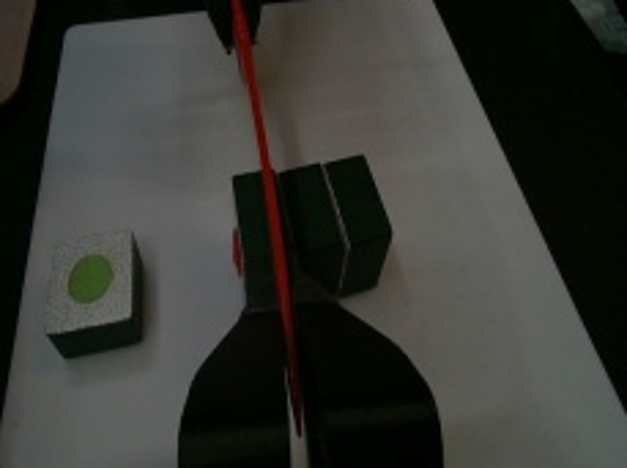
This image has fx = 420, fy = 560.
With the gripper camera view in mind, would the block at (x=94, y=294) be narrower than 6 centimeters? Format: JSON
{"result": true}

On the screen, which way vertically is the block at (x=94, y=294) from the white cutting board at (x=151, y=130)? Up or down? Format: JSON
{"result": "down"}

